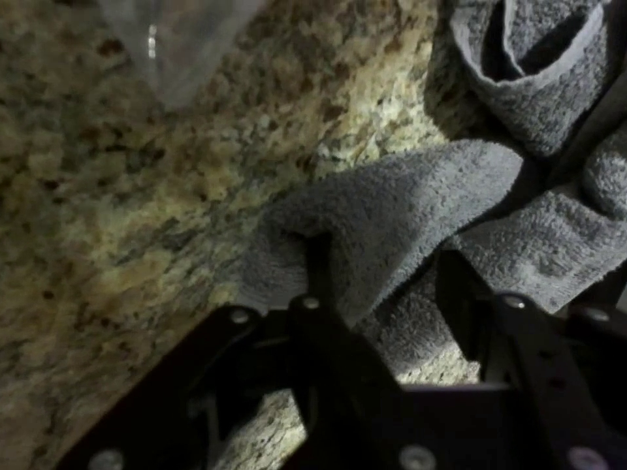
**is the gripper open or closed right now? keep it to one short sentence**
the gripper looks open, with its fingers apart.

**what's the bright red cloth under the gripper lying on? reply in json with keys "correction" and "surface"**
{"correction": "the cloth is grey, not bright red", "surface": "speckled stone-like counter"}

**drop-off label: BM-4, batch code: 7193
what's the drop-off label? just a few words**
it's BM-4

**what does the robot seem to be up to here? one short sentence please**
it seems to be reaching for a crumpled cloth, maybe to pick it up or fold it.

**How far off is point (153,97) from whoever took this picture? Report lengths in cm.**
15 centimetres

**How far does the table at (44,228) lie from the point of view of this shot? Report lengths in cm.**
14 centimetres

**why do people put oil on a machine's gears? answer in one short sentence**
oil cuts down friction so the gears run smoothly and wear out more slowly.

